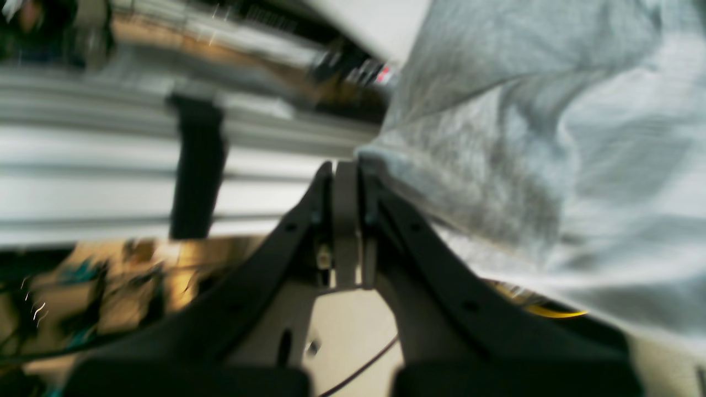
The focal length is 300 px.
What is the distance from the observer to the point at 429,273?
0.219 feet

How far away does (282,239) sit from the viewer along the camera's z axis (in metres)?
0.079

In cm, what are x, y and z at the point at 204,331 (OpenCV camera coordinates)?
(-2.6, 2.3, 5.2)

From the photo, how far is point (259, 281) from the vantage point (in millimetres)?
65

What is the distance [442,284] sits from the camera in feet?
0.208

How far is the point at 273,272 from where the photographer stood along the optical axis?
6.8 centimetres

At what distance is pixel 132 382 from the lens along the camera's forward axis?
3.8cm

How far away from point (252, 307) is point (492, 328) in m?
0.044

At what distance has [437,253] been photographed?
73 mm

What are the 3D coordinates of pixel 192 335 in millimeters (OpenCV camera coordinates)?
(-28, 23, 51)

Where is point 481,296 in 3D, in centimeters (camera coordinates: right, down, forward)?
(2.6, 2.0, 6.1)

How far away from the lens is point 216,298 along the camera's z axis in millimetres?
60

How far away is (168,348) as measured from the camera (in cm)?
4.9
